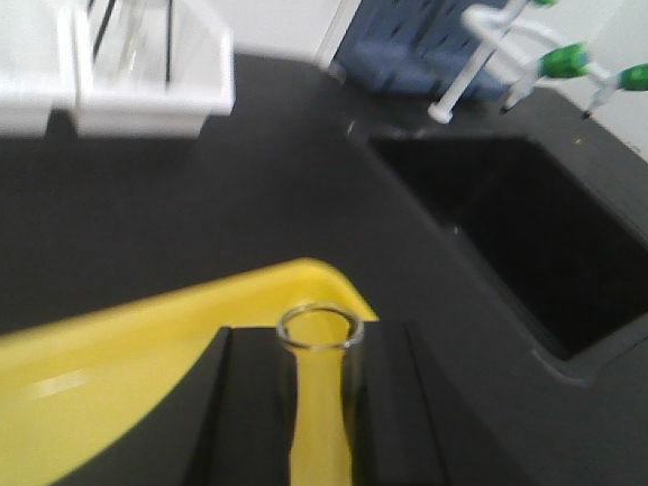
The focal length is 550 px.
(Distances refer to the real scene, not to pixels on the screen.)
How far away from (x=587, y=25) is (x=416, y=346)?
148.1 cm

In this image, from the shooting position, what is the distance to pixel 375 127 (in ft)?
2.720

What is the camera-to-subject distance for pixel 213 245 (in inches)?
19.76

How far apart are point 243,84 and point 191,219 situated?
0.303 m

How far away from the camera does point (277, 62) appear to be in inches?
33.30

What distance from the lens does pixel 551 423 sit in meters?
0.548

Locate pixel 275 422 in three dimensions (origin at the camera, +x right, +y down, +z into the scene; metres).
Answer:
(-0.008, 0.030, 0.094)

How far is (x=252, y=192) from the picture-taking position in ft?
1.913

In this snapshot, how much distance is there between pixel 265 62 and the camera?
0.828m

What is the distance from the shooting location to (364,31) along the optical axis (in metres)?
0.894

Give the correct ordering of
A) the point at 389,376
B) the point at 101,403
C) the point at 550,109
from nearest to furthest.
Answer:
the point at 389,376 < the point at 101,403 < the point at 550,109

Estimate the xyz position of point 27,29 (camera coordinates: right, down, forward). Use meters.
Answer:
(-0.272, -0.196, 0.503)

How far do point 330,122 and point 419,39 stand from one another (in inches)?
13.17

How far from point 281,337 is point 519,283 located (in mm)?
1111

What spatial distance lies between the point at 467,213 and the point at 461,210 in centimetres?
2.1

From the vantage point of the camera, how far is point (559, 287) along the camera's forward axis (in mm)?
1087

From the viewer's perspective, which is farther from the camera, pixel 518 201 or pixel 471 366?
pixel 518 201

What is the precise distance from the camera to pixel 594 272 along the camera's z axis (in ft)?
3.412

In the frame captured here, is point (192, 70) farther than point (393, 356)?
Yes

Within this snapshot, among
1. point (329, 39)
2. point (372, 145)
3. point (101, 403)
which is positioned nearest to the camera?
point (101, 403)

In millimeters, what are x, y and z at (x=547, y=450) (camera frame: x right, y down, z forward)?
(205, 190, 521)

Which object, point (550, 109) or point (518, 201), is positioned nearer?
point (518, 201)

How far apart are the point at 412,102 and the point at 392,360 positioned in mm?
902
